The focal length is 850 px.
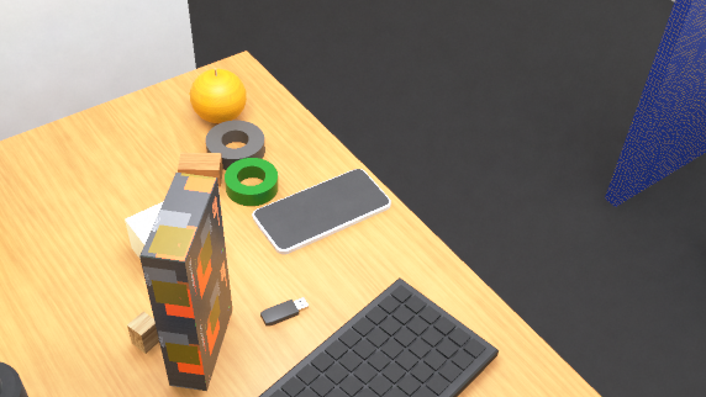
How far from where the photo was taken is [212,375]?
811 mm

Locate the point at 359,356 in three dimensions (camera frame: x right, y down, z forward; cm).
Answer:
(0.7, 15.2, 81.3)

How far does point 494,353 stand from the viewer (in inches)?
32.33

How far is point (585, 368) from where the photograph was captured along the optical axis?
72.02 inches

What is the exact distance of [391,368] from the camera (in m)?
0.802

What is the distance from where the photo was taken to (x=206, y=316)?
29.81 inches

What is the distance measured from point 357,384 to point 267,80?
0.481 metres

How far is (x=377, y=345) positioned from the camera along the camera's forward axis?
819 mm

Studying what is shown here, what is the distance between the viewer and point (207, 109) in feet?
3.352

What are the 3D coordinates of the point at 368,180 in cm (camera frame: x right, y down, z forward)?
(1.8, -2.1, 98.9)

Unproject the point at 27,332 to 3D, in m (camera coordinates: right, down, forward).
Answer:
(-0.313, 0.129, 0.839)

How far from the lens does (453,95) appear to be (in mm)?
2469

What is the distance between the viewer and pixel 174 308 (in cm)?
71.0
